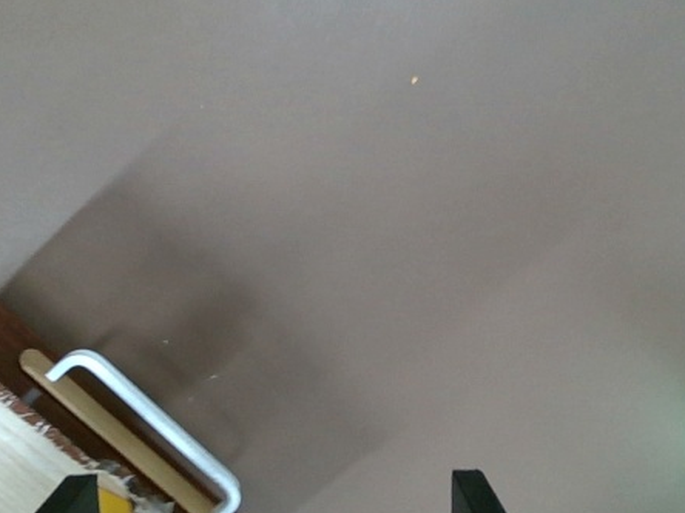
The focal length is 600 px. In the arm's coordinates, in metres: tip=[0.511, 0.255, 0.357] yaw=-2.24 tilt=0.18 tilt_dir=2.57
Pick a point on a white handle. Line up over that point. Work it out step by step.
White handle: pixel (90, 361)
Where the gripper would land: (290, 208)
Gap right in the image ≈ -0.135 m
Gap up in the image ≈ -0.073 m
Image right, in the arm's axes = (cos(yaw), sin(yaw)) = (cos(-2.24), sin(-2.24)) = (-0.620, -0.784)
Image up, in the arm's axes = (-sin(yaw), cos(yaw)) = (0.784, -0.620)
Move = gap right × image right + gap up × image up = -0.135 × (-0.620, -0.784) + (-0.073) × (0.784, -0.620) = (0.026, 0.151) m
Target = tip + move = (0.511, 0.255) + (0.026, 0.151) = (0.537, 0.406) m
Distance to move = √(0.026² + 0.151²) = 0.153 m
Lined up already (within 0.02 m)? 0.153 ≥ 0.02, so no
